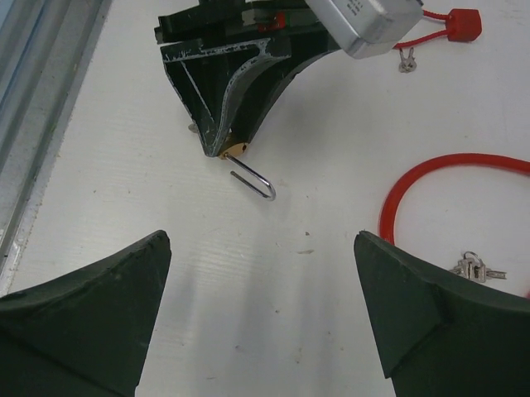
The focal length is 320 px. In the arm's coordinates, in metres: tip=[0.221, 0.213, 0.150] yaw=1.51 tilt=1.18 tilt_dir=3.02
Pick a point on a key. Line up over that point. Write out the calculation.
Key: at (407, 65)
Where the gripper would land: (244, 266)
Gap right in the image ≈ 0.178 m
Gap up in the image ≈ 0.222 m
Image right, in the arm's axes = (cos(yaw), sin(yaw)) = (cos(1.51), sin(1.51)) = (0.061, 0.998)
Image up, in the arm's axes = (-sin(yaw), cos(yaw)) = (-0.998, 0.061)
Move = gap right * image right + gap up * image up = 0.178 * (0.061, 0.998) + 0.222 * (-0.998, 0.061) = (-0.211, 0.191) m
New position = tip + move = (0.221, 0.213) + (-0.211, 0.191) = (0.010, 0.404) m
Distance to move = sqrt((-0.211)^2 + 0.191^2) = 0.285 m
Lined up before the move (within 0.02 m)? 0.285 >= 0.02, so no
